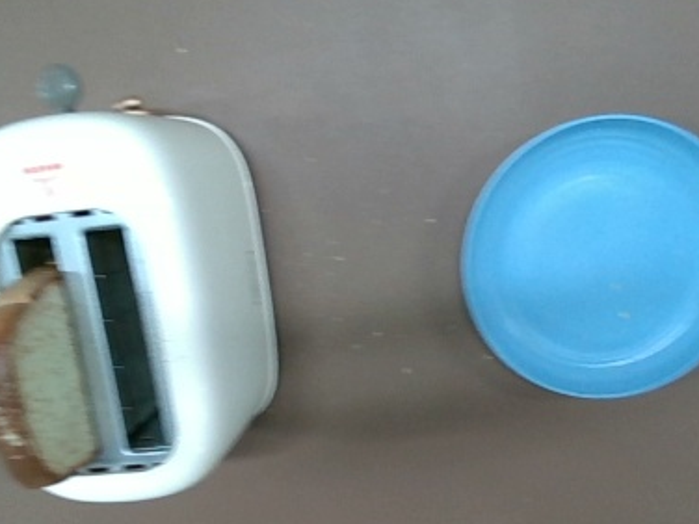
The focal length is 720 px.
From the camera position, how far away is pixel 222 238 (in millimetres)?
454

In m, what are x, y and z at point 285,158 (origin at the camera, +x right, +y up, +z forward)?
(-0.046, 0.074, 0.539)

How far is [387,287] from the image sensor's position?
543mm

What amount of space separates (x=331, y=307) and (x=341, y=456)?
0.400 ft

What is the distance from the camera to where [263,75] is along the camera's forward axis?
1.747 ft

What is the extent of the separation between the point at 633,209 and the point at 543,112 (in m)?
0.093

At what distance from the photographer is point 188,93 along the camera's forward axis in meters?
0.540

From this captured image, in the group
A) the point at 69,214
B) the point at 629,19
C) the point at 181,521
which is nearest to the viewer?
the point at 69,214

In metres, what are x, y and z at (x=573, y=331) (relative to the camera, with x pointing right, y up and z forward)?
(0.165, -0.052, 0.525)

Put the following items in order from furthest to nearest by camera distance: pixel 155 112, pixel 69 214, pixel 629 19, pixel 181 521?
pixel 181 521, pixel 155 112, pixel 629 19, pixel 69 214

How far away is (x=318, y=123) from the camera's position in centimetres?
53.3

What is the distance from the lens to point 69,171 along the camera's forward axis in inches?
15.31

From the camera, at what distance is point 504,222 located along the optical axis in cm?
51.7

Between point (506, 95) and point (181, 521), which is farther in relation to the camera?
point (181, 521)

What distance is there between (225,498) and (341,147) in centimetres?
29.9

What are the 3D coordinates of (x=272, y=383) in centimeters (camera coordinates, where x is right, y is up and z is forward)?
(-5.8, -9.3, 54.3)

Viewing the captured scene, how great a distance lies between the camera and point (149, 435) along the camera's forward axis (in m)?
0.427

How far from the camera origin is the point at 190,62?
21.14 inches

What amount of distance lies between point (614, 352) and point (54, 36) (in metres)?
0.469

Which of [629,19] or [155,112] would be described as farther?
[155,112]

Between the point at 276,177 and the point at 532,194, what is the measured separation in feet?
0.610

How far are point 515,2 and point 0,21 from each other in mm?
369

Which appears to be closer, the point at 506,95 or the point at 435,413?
the point at 506,95
